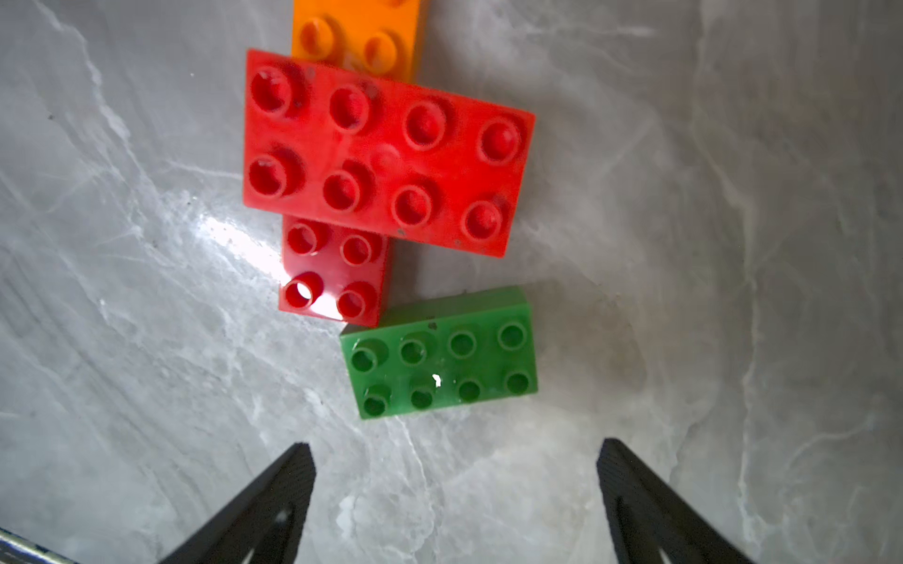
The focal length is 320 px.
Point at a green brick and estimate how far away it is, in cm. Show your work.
Location: (447, 351)
Opposite edges: (348, 367), (532, 338)
Size in pixels = sqrt((532 - 348)^2 + (367 - 338)^2) = 186 px
True size ≈ 6.1 cm
Distance = focal length * true size / size in pixels = 320 * 6.1 / 186 = 10.5 cm
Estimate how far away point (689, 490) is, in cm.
14.6
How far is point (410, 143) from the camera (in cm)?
6.8
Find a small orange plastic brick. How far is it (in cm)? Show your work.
Location: (362, 36)
Opposite edges: (293, 33), (419, 41)
Size in pixels = sqrt((419 - 293)^2 + (41 - 33)^2) = 126 px
True size ≈ 3.2 cm
Distance = focal length * true size / size in pixels = 320 * 3.2 / 126 = 8.1 cm
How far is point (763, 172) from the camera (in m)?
0.111
